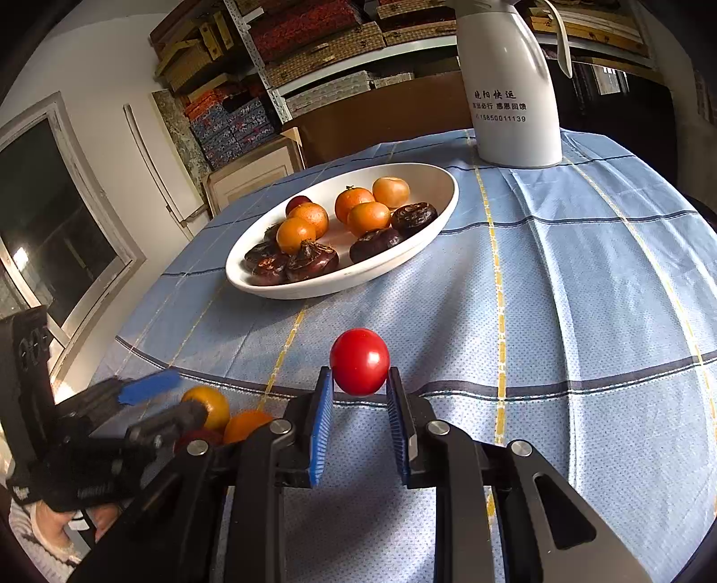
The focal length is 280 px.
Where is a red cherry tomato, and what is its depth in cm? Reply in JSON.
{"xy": [359, 361], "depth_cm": 11.6}
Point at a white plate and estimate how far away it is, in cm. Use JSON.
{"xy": [431, 185], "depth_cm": 27.7}
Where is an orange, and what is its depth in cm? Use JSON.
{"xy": [210, 397], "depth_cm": 14.6}
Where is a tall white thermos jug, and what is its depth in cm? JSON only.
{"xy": [504, 89], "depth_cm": 23.1}
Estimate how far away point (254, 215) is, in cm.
49.5
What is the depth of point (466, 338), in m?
0.15
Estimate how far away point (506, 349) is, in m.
0.14
